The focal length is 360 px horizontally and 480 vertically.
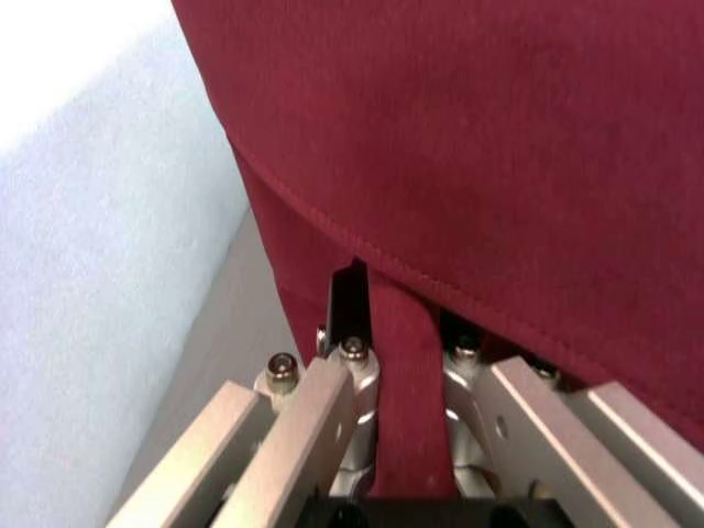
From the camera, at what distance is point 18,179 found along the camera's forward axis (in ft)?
1.428

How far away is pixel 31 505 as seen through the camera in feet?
1.470

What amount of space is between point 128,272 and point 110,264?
3.0 cm

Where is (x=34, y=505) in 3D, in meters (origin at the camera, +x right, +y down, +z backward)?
(-0.400, 0.227, -0.452)

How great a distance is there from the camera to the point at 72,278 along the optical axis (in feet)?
1.610

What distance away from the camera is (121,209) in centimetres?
55.8

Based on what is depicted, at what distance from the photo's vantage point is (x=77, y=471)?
498mm

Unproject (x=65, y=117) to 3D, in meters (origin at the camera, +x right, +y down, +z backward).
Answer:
(-0.388, -0.155, -0.483)

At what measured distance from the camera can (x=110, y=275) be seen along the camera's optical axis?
54.2cm

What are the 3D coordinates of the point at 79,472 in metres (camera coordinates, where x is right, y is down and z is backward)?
(-0.382, 0.218, -0.502)

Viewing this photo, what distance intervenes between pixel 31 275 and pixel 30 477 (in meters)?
0.192

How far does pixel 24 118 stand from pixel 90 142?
0.249 feet

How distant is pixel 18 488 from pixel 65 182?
0.296 meters

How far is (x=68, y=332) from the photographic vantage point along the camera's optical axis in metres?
0.488

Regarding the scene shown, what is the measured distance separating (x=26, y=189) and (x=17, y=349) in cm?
14.9

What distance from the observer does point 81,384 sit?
0.504 metres

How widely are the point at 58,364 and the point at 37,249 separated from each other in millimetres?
119

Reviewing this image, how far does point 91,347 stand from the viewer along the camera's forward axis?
51.6cm
